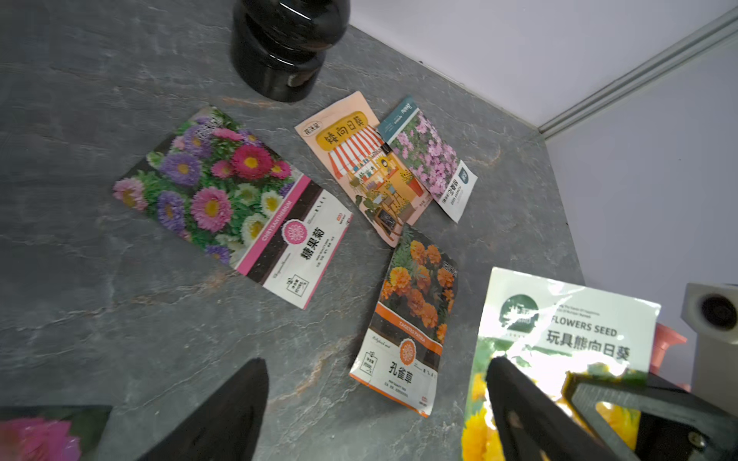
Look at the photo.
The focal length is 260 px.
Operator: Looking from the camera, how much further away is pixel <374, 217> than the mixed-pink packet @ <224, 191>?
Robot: 8 cm.
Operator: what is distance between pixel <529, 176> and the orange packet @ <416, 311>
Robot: 43 cm.
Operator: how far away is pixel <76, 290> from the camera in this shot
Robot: 17 cm.
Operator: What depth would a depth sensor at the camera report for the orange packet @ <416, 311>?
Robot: 30 cm.
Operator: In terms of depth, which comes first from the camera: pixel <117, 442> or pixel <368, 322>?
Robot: Pixel <117, 442>.
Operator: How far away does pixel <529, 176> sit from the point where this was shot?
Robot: 56 cm.
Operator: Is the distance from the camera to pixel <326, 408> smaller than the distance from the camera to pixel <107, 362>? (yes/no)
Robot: No.
